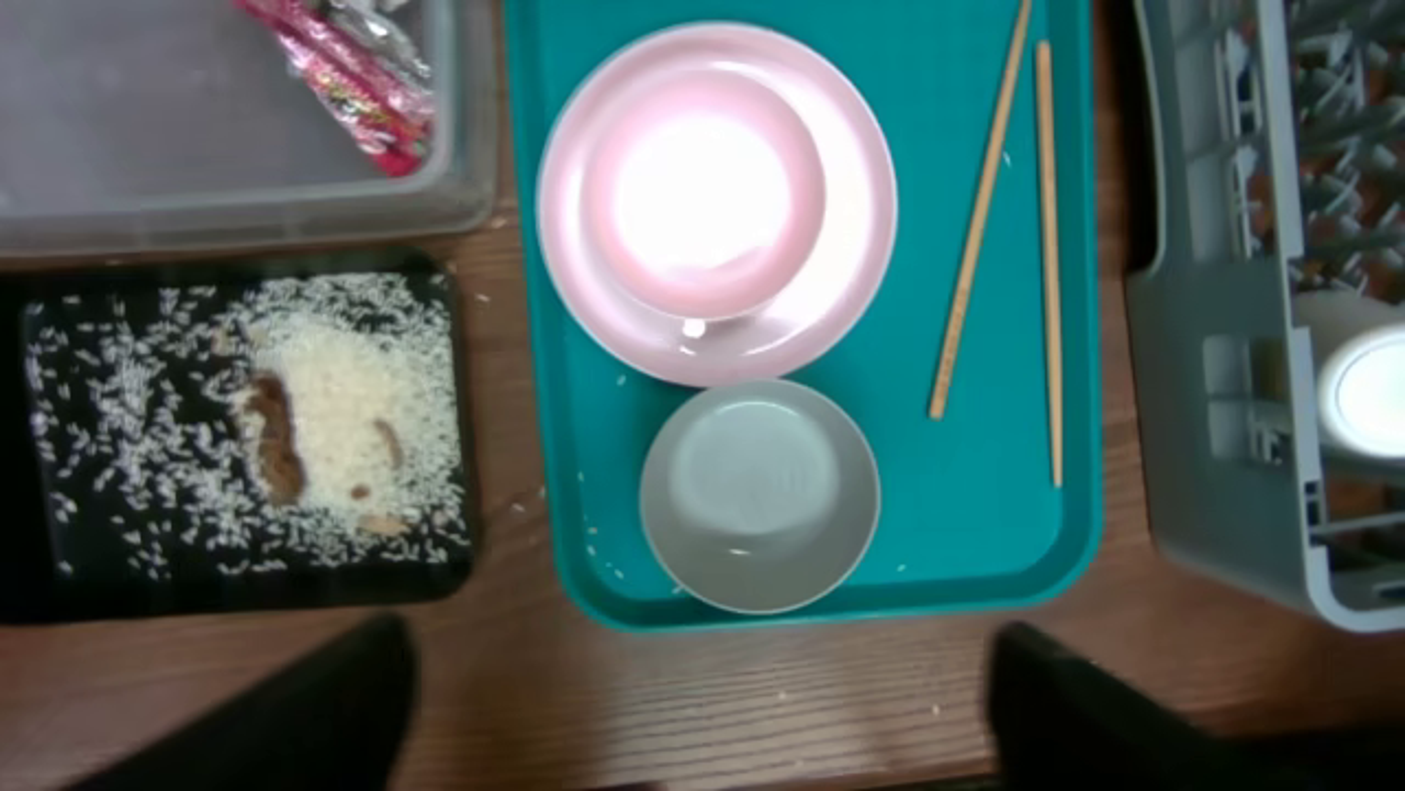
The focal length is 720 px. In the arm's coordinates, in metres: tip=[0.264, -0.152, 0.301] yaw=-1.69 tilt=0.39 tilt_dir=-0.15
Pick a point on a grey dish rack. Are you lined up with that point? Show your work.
Grey dish rack: pixel (1256, 113)
Spot straight below the gripper: (697, 423)
Offset right in the picture ≈ 0.235 m
Offset up in the picture ≈ 0.141 m
Picture right, in the arm's axes = (cos(yaw), sin(yaw)) = (cos(-1.69), sin(-1.69)) = (-0.119, -0.993)
Picture up, in the arm's axes = (-sin(yaw), cos(yaw)) = (0.993, -0.119)
Move = offset right · picture right + offset up · picture up = 0.235 · (-0.119, -0.993) + 0.141 · (0.993, -0.119) = (0.112, -0.250) m
New position = tip + move = (0.264, -0.152) + (0.112, -0.250) = (0.376, -0.402) m
Distance to move = √(0.112² + (-0.250)²) = 0.274 m
Lined up (within 0.02 m)? 0.274 ≥ 0.02, so no
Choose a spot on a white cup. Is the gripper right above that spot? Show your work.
White cup: pixel (1353, 326)
Spot straight below the gripper: (697, 423)
Offset right in the picture ≈ 0.284 m
Offset up in the picture ≈ 0.051 m
Picture right, in the arm's axes = (cos(yaw), sin(yaw)) = (cos(-1.69), sin(-1.69)) = (-0.119, -0.993)
Picture up, in the arm's axes = (-sin(yaw), cos(yaw)) = (0.993, -0.119)
Move = offset right · picture right + offset up · picture up = 0.284 · (-0.119, -0.993) + 0.051 · (0.993, -0.119) = (0.017, -0.288) m
New position = tip + move = (0.264, -0.152) + (0.017, -0.288) = (0.281, -0.440) m
Distance to move = √(0.017² + (-0.288)²) = 0.289 m
Lined up (within 0.02 m)? 0.289 ≥ 0.02, so no
